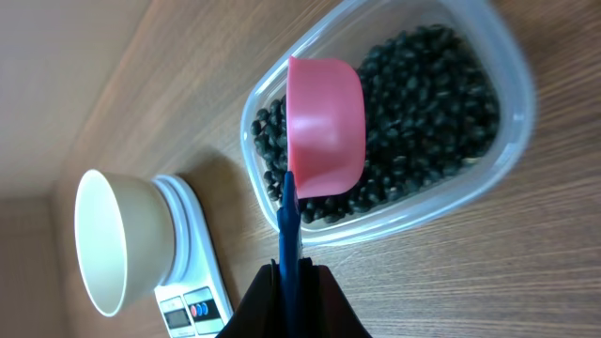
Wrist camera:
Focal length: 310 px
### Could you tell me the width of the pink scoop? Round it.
3 centimeters.

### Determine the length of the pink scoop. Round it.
6 centimeters.

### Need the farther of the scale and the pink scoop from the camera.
The scale.

